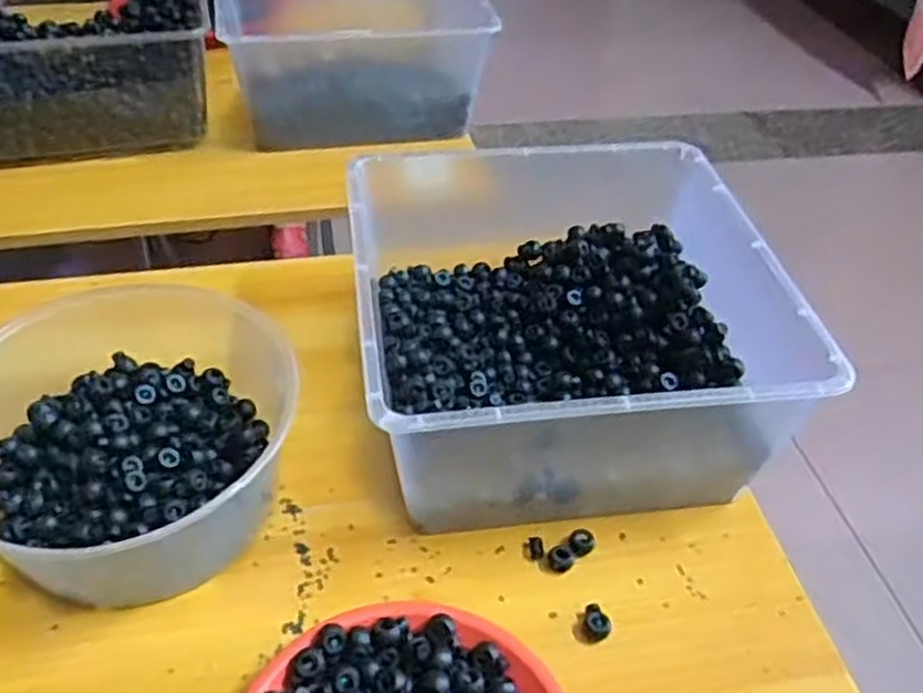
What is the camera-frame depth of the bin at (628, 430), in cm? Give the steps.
Opposite edges: (363, 367), (855, 370)
Actual size across the view ≈ 38.5 cm
Size in the image = √((855 − 363)² + (370 − 367)²) = 492 px
Focal length ≈ 830 px
Distance from the camera = focal length × actual size / size in the image = 830 × 38.5 / 492 = 64.9 cm
